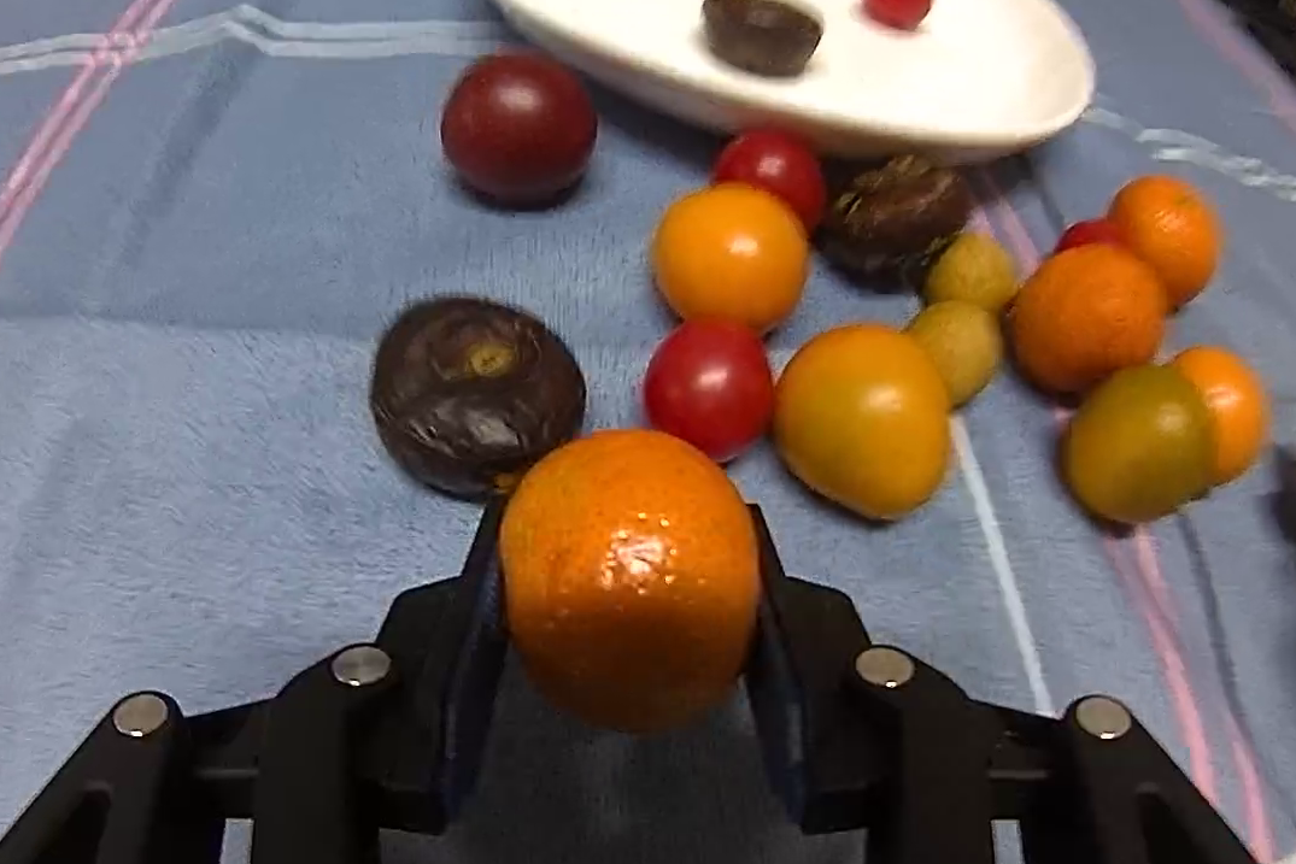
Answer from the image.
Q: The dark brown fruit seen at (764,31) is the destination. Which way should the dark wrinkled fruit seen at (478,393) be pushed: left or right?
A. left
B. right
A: B
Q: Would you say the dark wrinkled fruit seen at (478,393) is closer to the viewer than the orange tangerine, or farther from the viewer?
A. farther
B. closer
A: A
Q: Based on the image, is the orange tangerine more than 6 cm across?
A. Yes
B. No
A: B
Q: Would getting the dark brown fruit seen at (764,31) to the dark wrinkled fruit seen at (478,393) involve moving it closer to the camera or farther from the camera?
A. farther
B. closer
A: B
